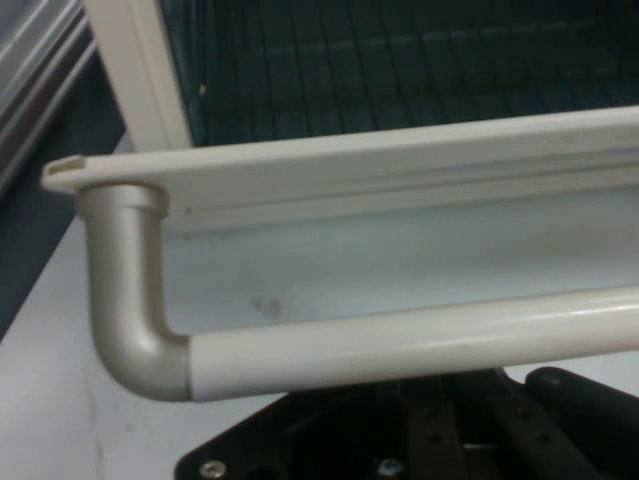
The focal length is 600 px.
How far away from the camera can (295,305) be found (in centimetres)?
39.4

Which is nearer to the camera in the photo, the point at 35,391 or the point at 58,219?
the point at 35,391

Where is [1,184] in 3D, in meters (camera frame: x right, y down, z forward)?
(-0.207, -0.036, 0.397)

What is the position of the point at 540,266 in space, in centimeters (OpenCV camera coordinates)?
(14.9, 1.8, 41.1)

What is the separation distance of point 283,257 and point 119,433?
148mm

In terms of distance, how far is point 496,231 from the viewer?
42.7cm

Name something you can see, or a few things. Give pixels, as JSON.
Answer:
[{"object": "handle bar", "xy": [400, 346]}]

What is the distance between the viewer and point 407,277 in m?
0.406

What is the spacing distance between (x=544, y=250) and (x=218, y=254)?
22.5 cm

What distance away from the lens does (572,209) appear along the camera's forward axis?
439mm

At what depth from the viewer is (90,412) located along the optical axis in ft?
1.178

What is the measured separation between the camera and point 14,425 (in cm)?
35.4

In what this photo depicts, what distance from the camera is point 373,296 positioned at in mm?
398

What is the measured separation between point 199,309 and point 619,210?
304mm

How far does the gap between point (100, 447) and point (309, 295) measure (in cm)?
15.2

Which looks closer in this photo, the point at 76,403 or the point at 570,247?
the point at 76,403

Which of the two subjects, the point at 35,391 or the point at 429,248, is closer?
the point at 35,391

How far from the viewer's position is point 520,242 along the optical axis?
0.422 meters
